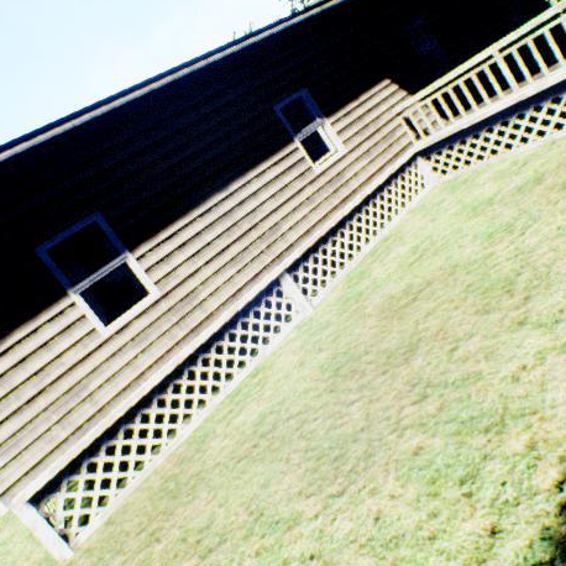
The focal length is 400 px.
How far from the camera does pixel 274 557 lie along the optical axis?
3374 millimetres

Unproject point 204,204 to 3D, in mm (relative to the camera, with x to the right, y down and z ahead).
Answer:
(-1369, -1366, 6622)

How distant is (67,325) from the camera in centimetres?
538

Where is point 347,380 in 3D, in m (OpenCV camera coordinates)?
(0.75, 1.13, 4.90)

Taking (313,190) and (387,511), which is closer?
(387,511)

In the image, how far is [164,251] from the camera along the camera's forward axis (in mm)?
6194

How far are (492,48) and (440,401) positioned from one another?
22.4ft

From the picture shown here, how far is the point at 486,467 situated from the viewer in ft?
9.81

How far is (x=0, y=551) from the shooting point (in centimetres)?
664

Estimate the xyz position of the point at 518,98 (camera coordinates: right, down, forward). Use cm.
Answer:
(428, -342, 737)

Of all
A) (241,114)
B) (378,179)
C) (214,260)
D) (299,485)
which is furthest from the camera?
(378,179)

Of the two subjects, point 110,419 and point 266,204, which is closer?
point 110,419

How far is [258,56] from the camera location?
7326 mm

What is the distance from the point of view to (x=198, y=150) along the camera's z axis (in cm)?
666

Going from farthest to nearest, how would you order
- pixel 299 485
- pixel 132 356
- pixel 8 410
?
pixel 132 356, pixel 8 410, pixel 299 485

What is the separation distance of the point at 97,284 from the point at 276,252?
33.6 ft

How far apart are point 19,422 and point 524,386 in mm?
5649

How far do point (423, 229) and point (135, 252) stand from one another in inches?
208

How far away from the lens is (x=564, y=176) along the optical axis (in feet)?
20.0

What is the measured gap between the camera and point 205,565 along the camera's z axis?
3.73 meters

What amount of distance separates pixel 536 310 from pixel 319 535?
283 centimetres

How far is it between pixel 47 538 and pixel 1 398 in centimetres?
191

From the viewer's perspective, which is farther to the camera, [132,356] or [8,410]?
[132,356]
